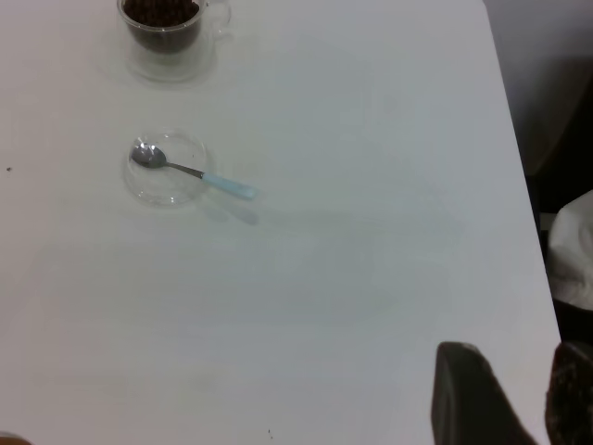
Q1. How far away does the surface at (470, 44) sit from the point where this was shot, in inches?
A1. 26.9 inches

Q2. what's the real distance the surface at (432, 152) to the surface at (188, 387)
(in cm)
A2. 34.1 centimetres

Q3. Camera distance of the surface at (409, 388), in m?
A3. 0.466 metres

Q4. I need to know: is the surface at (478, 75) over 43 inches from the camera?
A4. no

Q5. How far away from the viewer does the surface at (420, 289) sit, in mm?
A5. 513 millimetres

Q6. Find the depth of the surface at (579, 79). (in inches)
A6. 35.7 inches

